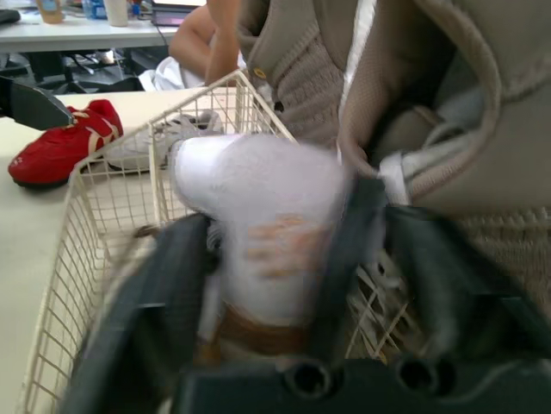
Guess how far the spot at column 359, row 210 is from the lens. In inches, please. 3.6 inches
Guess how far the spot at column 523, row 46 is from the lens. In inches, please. 2.5 inches
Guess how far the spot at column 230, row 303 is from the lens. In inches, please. 3.7 inches
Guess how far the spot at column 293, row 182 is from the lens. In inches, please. 3.5 inches
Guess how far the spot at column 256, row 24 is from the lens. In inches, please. 8.5 inches
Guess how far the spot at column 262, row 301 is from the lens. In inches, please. 3.5 inches
